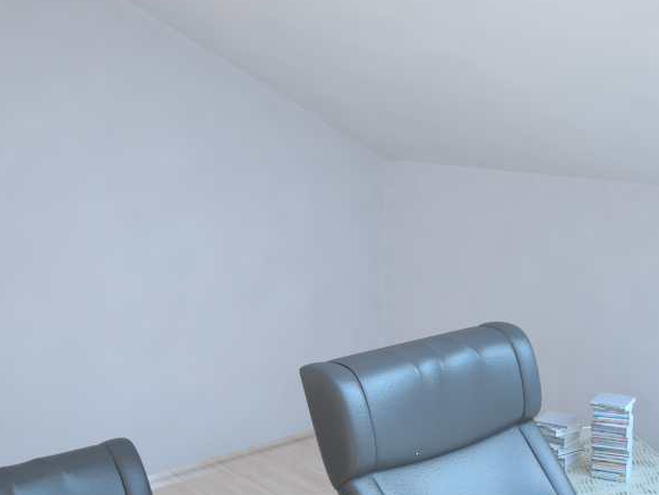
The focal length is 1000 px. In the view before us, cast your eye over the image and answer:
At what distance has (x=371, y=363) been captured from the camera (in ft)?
8.61

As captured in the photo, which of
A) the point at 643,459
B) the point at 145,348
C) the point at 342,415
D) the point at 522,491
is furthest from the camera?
the point at 145,348

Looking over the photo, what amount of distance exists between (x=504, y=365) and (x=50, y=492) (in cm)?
130

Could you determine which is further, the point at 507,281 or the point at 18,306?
the point at 507,281

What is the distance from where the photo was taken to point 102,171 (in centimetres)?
460

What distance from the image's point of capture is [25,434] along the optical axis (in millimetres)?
4532

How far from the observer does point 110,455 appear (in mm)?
2839

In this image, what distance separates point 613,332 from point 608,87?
1457 millimetres

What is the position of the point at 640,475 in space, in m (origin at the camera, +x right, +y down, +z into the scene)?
(1.16, 0.85, 3.68)

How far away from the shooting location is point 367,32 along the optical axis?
3.79 m

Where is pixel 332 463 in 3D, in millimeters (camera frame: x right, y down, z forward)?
(7, 554, 2550)

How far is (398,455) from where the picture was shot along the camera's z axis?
2.60 m

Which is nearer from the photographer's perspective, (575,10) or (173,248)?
(575,10)

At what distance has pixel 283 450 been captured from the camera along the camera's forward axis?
5.35m

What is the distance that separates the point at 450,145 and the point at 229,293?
1333 millimetres

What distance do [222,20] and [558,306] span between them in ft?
6.61

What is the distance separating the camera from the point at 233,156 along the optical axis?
5.02m

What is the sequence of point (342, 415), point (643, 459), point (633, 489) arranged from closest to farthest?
point (342, 415) < point (633, 489) < point (643, 459)

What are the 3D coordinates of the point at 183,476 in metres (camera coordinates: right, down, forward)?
(-0.73, 1.15, 5.03)

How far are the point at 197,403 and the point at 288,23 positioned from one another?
204cm

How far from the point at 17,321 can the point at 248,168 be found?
4.46 ft

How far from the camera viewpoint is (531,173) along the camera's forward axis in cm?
477

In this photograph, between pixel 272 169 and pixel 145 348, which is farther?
pixel 272 169
